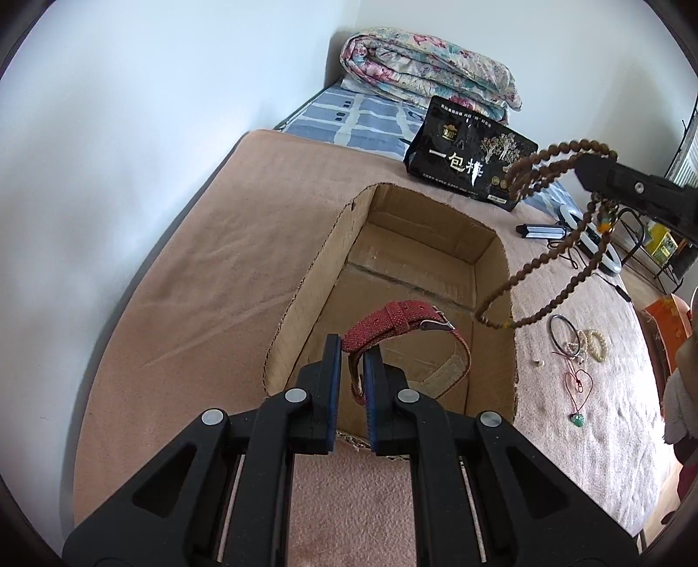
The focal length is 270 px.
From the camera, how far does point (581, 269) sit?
0.410 meters

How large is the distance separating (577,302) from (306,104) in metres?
0.844

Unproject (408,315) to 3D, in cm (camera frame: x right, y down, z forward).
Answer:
(2.4, 1.7, 10.9)

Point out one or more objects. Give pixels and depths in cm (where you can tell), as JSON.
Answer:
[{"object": "red woven watch strap", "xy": [395, 321], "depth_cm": 10.8}, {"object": "open cardboard box", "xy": [300, 297], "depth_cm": 18.8}, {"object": "green pendant", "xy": [577, 419]}]

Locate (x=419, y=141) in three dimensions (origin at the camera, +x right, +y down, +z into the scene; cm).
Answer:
(11.2, -21.6, 38.9)

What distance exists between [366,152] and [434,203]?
0.231 meters

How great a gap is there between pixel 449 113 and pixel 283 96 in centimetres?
39.0

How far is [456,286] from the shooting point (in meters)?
0.297

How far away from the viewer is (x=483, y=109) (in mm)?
845

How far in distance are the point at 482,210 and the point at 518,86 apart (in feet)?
4.390

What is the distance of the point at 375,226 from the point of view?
1.090 feet

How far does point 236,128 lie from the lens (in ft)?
1.236

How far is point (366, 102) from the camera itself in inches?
30.57

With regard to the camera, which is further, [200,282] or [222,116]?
[222,116]

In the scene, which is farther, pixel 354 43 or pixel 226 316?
pixel 354 43

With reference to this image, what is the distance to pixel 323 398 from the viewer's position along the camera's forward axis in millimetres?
79

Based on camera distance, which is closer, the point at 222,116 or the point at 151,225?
the point at 151,225

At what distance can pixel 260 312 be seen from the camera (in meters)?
0.233
